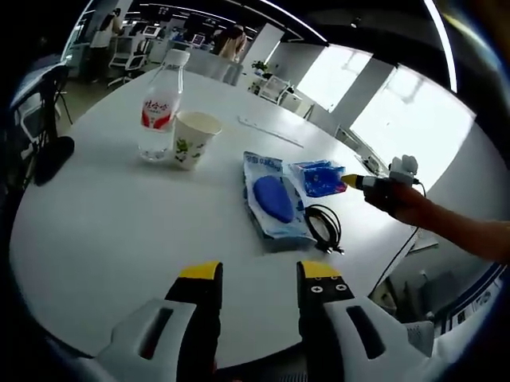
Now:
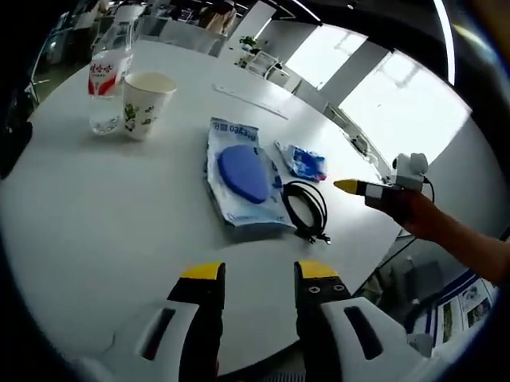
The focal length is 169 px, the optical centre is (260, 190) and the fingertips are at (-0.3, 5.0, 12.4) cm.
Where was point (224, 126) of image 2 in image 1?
[255, 158]
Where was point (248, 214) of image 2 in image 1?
[280, 230]
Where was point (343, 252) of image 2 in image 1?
[354, 261]
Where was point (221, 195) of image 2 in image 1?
[260, 216]
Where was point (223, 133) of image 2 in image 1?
[255, 165]
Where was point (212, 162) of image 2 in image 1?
[250, 190]
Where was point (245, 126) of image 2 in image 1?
[271, 159]
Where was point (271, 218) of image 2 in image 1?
[297, 233]
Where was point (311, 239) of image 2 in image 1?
[328, 250]
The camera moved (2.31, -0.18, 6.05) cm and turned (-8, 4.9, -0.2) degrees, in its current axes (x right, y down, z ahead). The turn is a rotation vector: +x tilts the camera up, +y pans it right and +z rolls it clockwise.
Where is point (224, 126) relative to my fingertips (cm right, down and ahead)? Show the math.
In image 1: (255, 158)
Lens distortion: too large to triangulate
Depth by eye ≈ 27.1 cm
Right of the camera ≈ -6.1 cm
Down from the camera ≈ -11.0 cm
Offset = (right, down, depth) − fingertips = (-6.1, -11.0, 27.1) − (-0.3, 5.0, 12.4) = (-5.8, -16.0, 14.7) cm
If I closed now, would that point be between the fingertips? no
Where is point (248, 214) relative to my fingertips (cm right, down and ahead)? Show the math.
In image 1: (280, 230)
Lens distortion: small
With the camera's turn undone = (280, 230) rotated by (8, -4.9, 0.2) degrees = (265, 206)
Shift in x = 265 − 248 = 17 px
Pixels from centre = 265 − 260 = 5 px
Depth = (focal length × move right − pixels from centre × move ahead) / shift = (169 × 2.31 − 5 × 6.05) / 17 = (390.39 − 30.25) / 17 = 360.14 / 17 = 21.2 cm
Right of the camera = (x − centre x) × depth / focal length = (248 − 260) × 21.2 / 169 = -1.5 cm
Down from the camera = (y − centre y) × depth / focal length = (214 − 190) × 21.2 / 169 = 3.0 cm
Offset = (right, down, depth) − fingertips = (-1.5, 3.0, 21.2) − (-0.3, 5.0, 12.4) = (-1.2, -2.0, 8.8) cm
If I closed now, would that point be between the fingertips? no
